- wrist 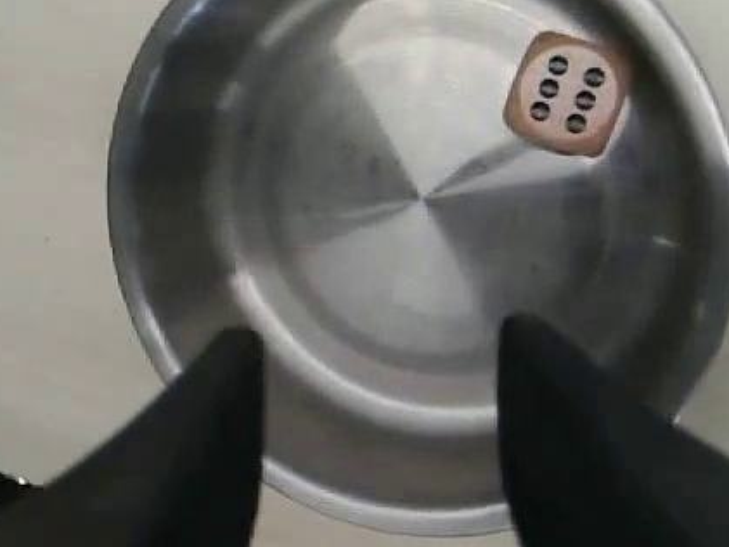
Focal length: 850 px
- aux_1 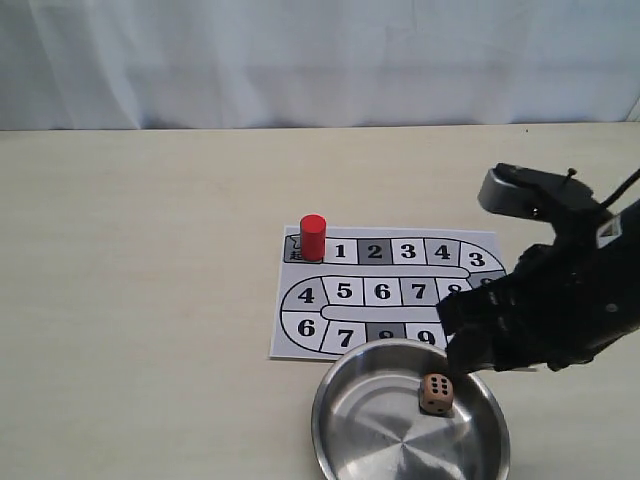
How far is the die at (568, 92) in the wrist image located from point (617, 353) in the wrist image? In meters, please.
0.081
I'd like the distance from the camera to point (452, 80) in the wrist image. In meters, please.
0.264
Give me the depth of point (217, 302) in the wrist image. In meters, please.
0.292
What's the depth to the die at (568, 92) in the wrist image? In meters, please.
0.225
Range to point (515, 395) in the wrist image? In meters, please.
0.110
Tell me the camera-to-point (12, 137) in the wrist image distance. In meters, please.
0.320
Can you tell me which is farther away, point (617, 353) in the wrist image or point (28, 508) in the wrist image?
point (617, 353) in the wrist image
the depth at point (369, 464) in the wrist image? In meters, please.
0.273
